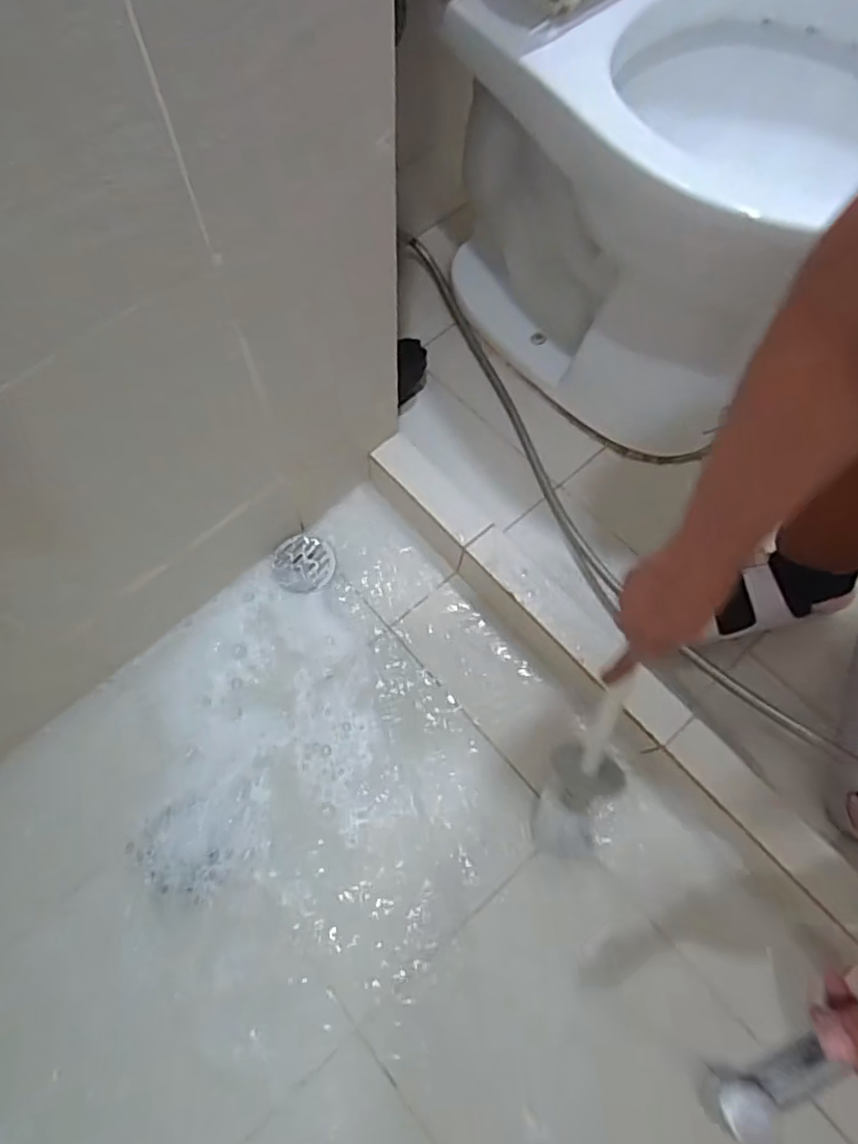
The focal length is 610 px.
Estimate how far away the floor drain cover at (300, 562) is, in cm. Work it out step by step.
Edge pixels: (271, 562), (336, 562)
Physical size ~ 8.5 cm
Size in the image = 336 - 271 = 65 px
Distance = focal length * physical size / size in the image = 610 * 8.5 / 65 = 79.8 cm
